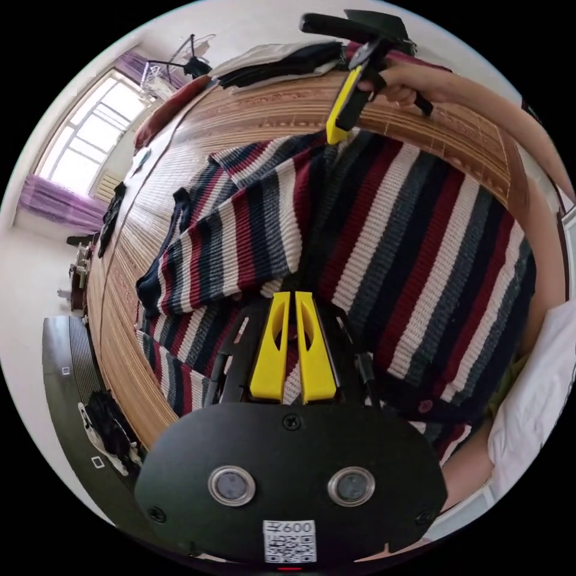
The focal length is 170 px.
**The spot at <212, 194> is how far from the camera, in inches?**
13.9 inches

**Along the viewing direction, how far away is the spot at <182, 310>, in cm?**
31.8 centimeters

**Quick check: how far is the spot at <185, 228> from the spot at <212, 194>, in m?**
0.109 meters

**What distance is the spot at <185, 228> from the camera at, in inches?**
14.4 inches

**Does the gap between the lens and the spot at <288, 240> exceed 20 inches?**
no

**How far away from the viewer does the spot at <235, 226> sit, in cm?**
29.7 centimeters

